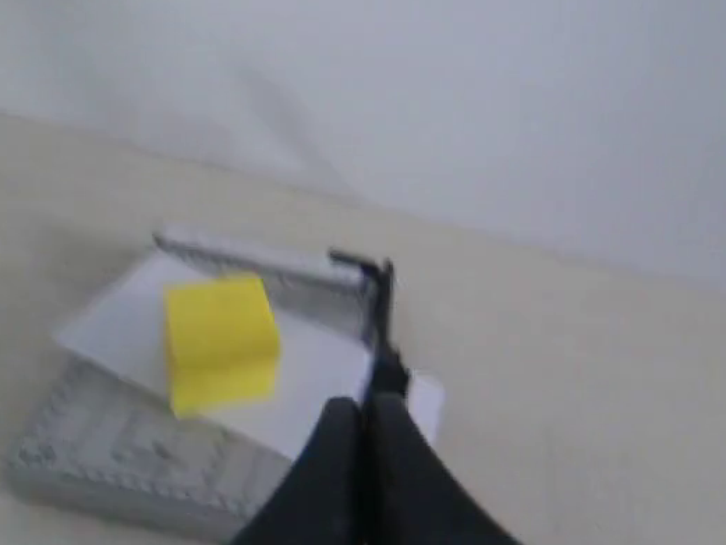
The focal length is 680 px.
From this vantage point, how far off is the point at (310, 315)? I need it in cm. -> 50 centimeters
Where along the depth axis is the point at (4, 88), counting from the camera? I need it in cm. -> 67 centimeters
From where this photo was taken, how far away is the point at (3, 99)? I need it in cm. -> 68 centimeters
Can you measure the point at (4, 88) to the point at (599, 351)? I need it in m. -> 0.61 meters
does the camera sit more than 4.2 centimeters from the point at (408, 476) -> yep
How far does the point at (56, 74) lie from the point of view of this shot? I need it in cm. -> 65 centimeters
